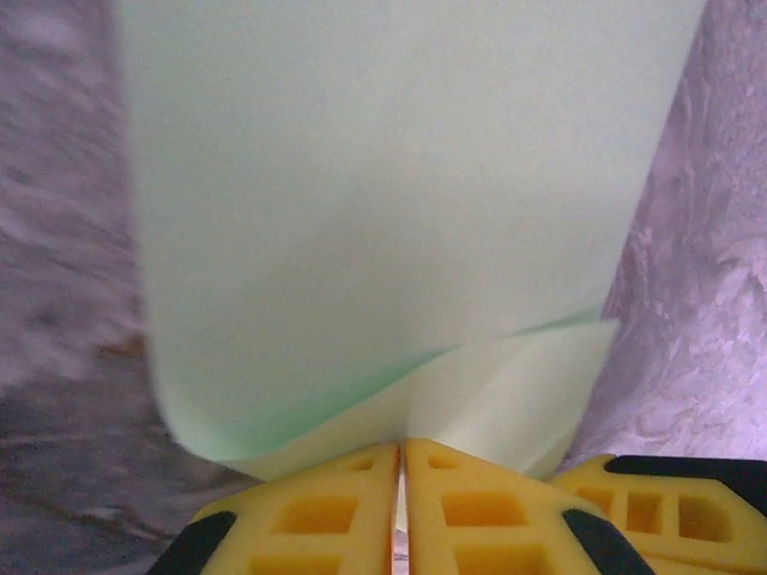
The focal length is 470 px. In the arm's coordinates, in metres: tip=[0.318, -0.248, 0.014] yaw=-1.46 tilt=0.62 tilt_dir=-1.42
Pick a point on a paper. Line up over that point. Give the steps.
Paper: pixel (387, 188)
Where the gripper would land: (394, 463)
Error right in the image ≈ -0.003 m
Error up in the image ≈ 0.056 m
Image right, in the arm's axes = (cos(yaw), sin(yaw)) = (cos(-1.46), sin(-1.46)) = (0.111, -0.994)
Image up, in the arm's axes = (-sin(yaw), cos(yaw)) = (0.994, 0.111)
Move = error right * image right + error up * image up = -0.003 * (0.111, -0.994) + 0.056 * (0.994, 0.111) = (0.055, 0.009) m
Target = tip + move = (0.318, -0.248) + (0.055, 0.009) = (0.373, -0.239) m
Distance to move = sqrt(0.055^2 + 0.009^2) = 0.056 m
Lined up to begin with (within 0.02 m)? 0.056 >= 0.02, so no
